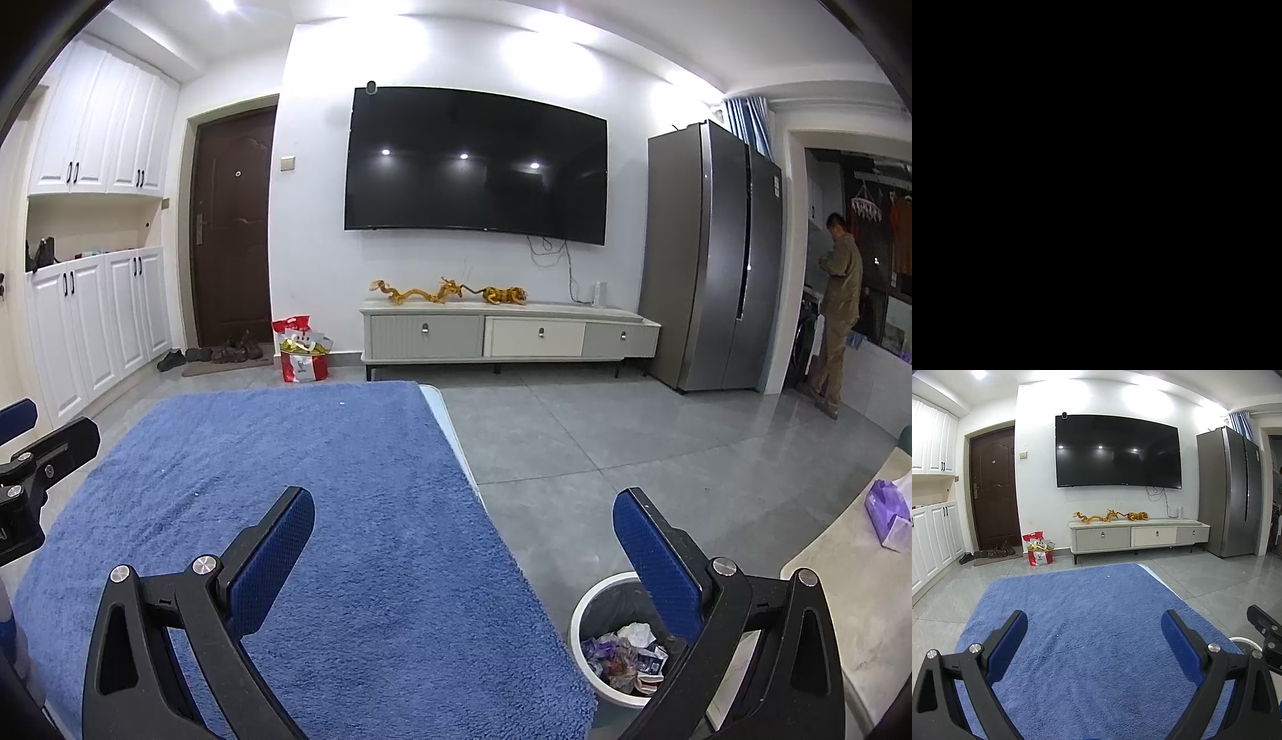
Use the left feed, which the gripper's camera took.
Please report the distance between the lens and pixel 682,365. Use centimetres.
Approx. 185.5 cm.
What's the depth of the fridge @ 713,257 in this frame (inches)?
Approx. 60.6 in.
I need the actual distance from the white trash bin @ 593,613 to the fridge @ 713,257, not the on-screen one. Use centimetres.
Approx. 198.6 cm.
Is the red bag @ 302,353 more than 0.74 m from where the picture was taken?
Yes.
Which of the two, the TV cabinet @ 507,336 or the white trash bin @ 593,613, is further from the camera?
The TV cabinet.
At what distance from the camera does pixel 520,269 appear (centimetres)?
Approx. 203.3 cm.
